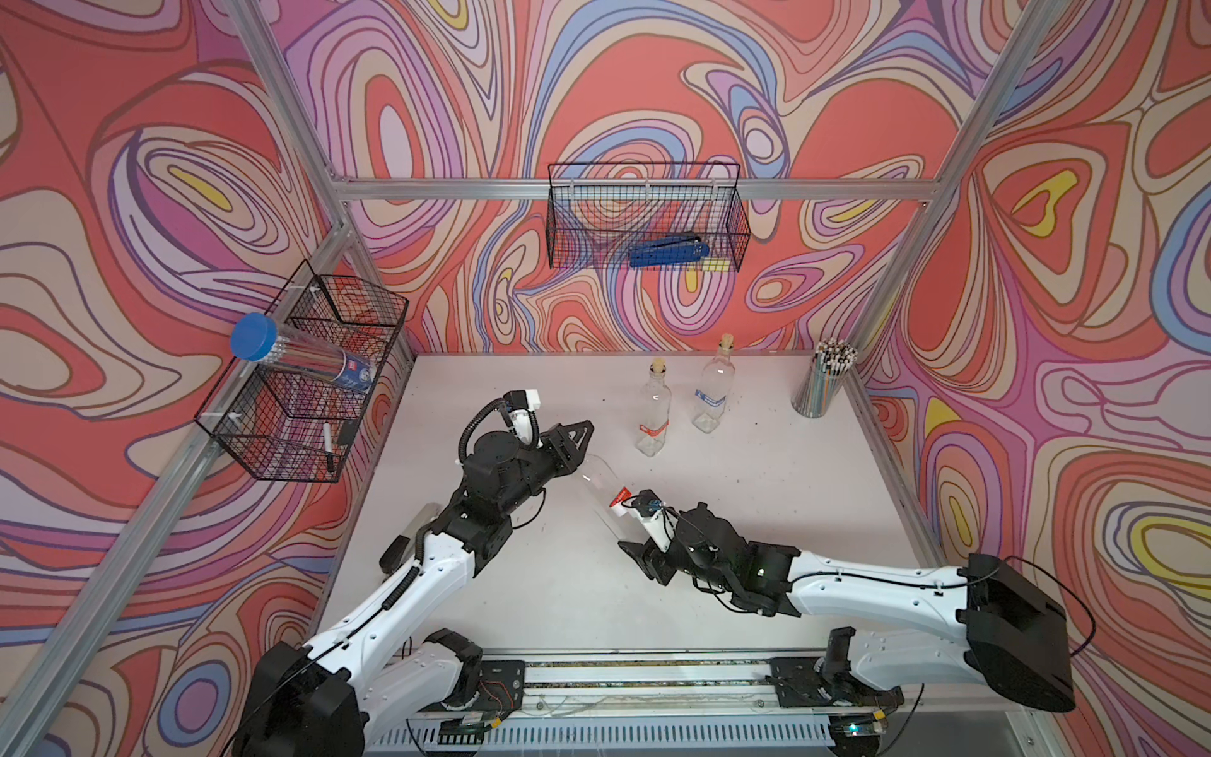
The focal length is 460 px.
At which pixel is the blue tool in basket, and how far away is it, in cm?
(670, 250), 92.2 cm
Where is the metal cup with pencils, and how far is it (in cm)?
(812, 397), 105.7 cm
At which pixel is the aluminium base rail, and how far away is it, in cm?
(592, 684), 76.4 cm
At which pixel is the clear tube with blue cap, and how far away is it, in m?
(256, 336), 0.638 m
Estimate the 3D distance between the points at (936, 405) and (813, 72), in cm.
67.3
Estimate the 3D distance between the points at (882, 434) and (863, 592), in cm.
74.1
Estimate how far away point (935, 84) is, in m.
0.802
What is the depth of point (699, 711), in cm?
73.2
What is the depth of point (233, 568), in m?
0.691
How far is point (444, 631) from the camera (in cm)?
69.0
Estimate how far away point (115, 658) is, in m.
0.526
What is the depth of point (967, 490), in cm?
87.1
